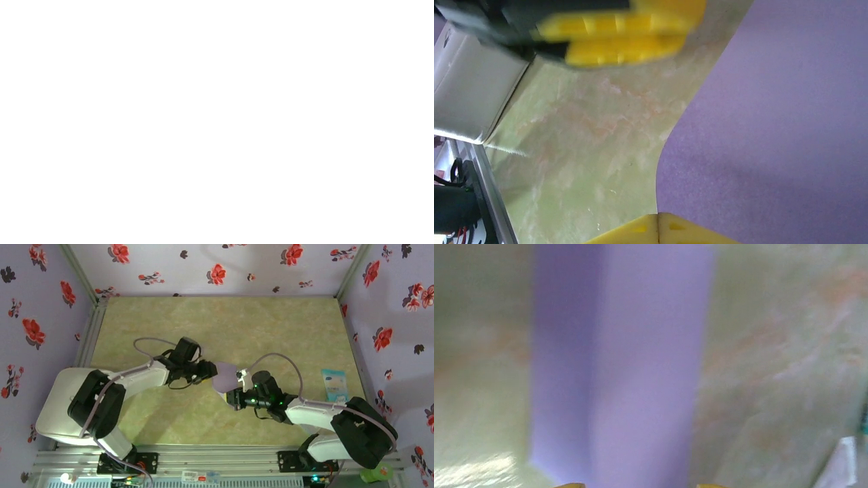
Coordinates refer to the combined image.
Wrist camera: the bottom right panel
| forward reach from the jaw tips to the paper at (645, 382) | 8.2 centimetres. |
